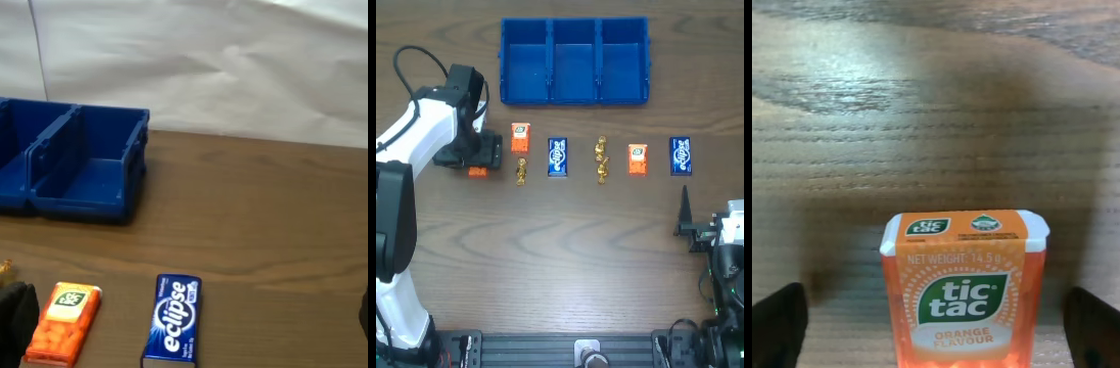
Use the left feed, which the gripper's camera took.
Input: Along the gripper's pointing direction, how far is the fingertip plane from the tray at x=3, y=154? I need it in centimetres.
Output: 34.2 centimeters
Input: State whether the tray at x=3, y=154 appears left or right of the gripper.
Output: left
